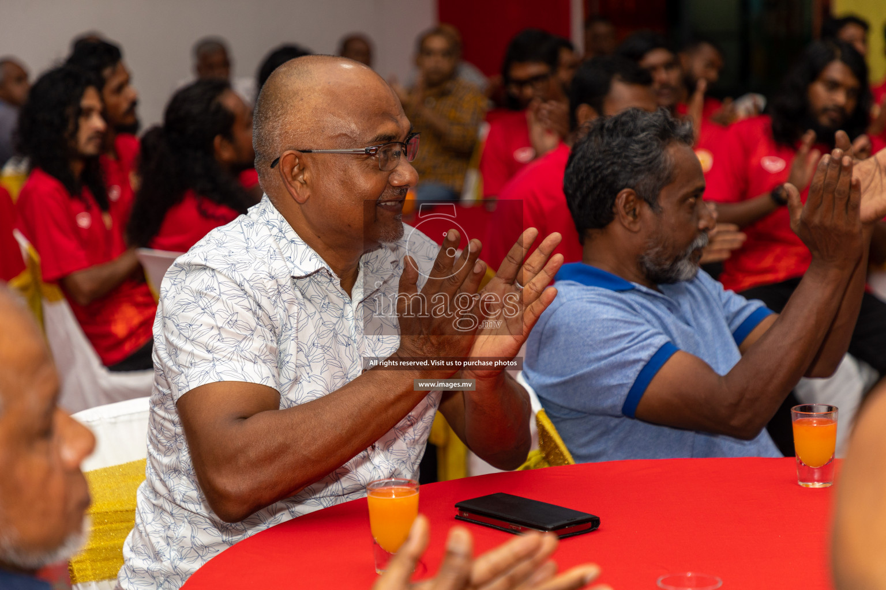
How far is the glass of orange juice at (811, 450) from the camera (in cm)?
259.1
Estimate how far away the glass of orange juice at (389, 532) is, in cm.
236.7
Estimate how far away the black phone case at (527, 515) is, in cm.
245.5
